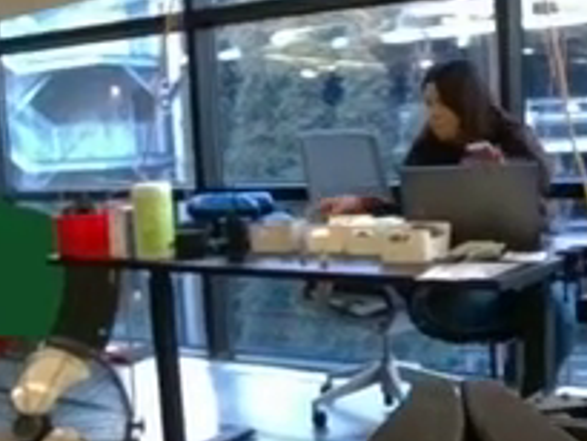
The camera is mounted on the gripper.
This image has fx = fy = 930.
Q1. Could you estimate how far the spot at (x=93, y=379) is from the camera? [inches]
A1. 106.9in

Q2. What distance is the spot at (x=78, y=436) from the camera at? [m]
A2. 2.531m

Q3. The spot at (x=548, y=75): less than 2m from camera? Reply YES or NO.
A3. NO

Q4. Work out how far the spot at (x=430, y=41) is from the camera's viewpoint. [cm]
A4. 349.7cm

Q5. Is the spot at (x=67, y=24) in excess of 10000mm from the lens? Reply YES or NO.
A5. NO

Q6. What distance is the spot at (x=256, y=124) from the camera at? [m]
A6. 3.966m

